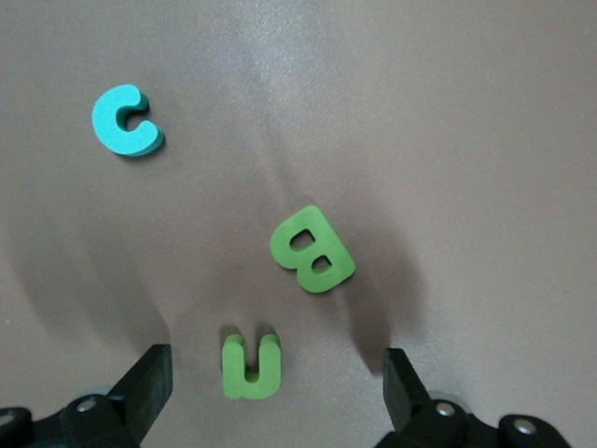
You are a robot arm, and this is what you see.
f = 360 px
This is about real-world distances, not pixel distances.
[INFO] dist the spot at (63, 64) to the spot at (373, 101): 0.119 meters
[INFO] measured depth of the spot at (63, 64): 0.137 meters
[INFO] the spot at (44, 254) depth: 0.145 meters
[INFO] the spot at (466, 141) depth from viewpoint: 0.142 meters
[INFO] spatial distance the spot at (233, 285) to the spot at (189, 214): 0.034 meters
